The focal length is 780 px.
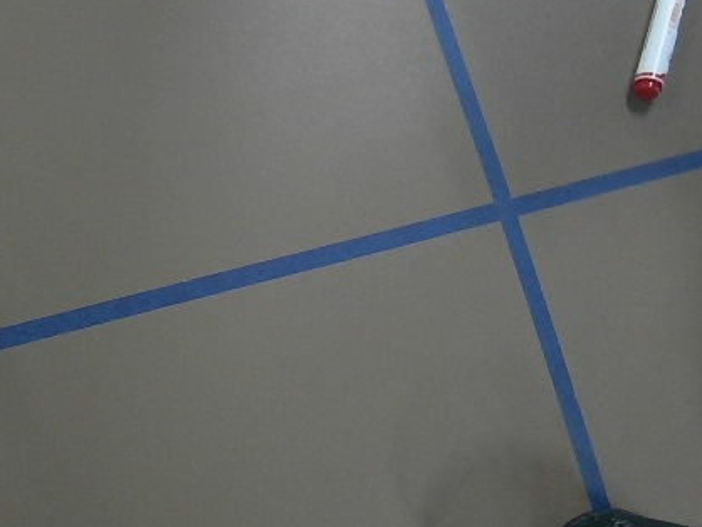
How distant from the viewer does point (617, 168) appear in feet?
1.425

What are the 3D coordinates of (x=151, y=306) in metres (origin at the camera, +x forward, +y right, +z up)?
(0.370, -0.096, -0.021)

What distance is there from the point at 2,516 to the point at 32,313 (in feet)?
0.308

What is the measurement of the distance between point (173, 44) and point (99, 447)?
0.205 metres

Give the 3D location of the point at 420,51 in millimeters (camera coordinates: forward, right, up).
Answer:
(424, 37, 113)

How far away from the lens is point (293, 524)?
1.196 ft

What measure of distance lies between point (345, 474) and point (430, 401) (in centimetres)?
5.6

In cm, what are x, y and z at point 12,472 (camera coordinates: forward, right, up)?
(34.3, -15.5, -9.6)

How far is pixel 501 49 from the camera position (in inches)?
17.08

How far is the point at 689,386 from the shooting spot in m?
0.419

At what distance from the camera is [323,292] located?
389 mm

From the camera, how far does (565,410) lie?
1.322ft

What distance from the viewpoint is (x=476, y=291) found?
0.405m

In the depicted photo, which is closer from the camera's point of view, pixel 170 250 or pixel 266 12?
pixel 170 250

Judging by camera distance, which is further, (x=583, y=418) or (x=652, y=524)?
(x=583, y=418)

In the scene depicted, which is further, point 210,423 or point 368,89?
point 368,89

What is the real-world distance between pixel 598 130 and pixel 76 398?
30.6 centimetres

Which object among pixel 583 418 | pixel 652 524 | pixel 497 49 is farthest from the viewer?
pixel 497 49

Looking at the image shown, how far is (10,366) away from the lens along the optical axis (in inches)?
13.85

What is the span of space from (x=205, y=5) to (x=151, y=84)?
2.04 inches

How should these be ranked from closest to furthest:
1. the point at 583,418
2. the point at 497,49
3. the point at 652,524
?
the point at 652,524, the point at 583,418, the point at 497,49

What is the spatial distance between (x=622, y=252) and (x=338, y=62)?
0.591 feet

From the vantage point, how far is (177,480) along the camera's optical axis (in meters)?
0.357
